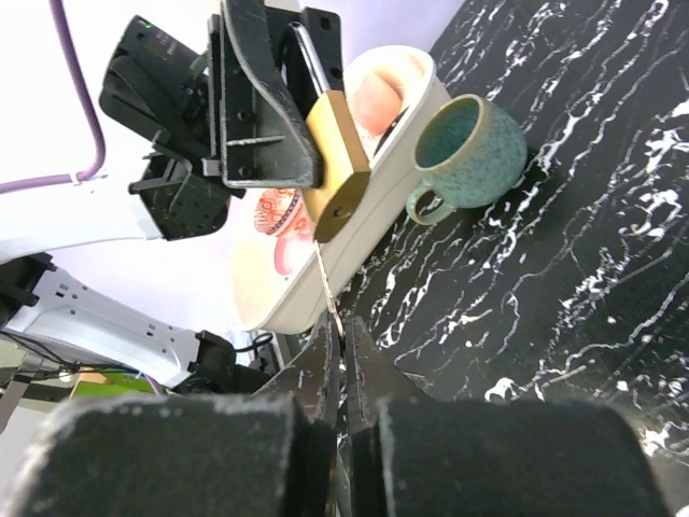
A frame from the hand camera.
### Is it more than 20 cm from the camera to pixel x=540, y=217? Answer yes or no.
Yes

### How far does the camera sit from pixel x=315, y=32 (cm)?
Close to 23.4 cm.

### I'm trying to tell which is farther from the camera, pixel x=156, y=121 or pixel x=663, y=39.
Pixel x=663, y=39 is further away.

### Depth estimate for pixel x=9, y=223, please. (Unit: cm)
Approximately 35.0 cm.

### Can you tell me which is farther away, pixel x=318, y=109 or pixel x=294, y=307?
Pixel x=294, y=307 is farther.

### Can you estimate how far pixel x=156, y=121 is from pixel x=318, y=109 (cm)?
Close to 16.4 cm.

